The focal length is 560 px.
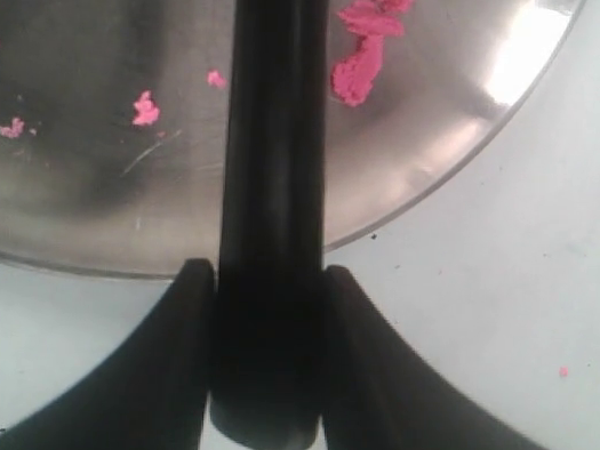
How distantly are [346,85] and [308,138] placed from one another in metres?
0.07

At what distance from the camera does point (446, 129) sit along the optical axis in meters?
0.19

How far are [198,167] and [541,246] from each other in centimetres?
16.2

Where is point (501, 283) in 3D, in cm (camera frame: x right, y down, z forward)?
(8.5, 2.4, 24.6)

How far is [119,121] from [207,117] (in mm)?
25

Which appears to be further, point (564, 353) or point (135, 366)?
point (564, 353)

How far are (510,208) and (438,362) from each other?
0.07m

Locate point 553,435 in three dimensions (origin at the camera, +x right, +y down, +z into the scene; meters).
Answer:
(0.125, 0.103, 0.295)

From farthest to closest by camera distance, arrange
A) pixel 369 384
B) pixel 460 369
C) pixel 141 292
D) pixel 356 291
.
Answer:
pixel 460 369 → pixel 141 292 → pixel 356 291 → pixel 369 384

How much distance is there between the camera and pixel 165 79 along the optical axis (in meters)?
0.15

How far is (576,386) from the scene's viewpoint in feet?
0.96

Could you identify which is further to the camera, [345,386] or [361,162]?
[361,162]

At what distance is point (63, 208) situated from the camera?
5.66 inches

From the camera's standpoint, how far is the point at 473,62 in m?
0.19

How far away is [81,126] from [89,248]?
32mm

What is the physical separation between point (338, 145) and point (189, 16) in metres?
0.06

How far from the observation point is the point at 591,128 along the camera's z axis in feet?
0.80

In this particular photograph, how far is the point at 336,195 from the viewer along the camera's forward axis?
0.18m

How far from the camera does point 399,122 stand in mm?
187

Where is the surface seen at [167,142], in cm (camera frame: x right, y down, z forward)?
(-3.7, -2.3, 15.5)

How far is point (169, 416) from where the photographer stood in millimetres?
74

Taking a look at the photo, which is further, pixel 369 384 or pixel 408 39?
pixel 408 39

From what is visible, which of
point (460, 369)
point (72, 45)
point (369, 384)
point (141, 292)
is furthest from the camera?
point (460, 369)
